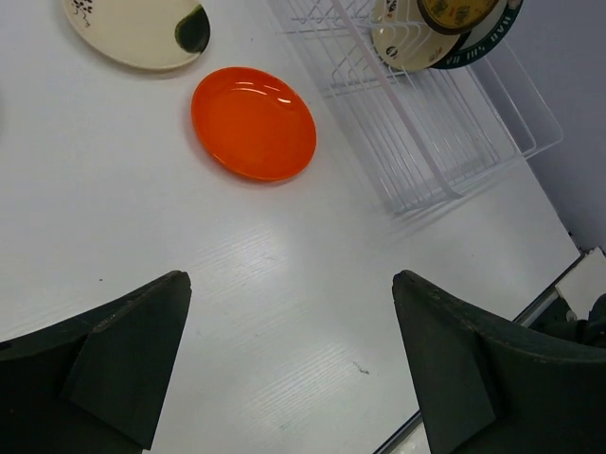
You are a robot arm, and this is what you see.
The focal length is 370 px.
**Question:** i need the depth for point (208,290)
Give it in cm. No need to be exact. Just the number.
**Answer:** 35

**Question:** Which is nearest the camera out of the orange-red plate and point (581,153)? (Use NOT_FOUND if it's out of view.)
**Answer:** orange-red plate

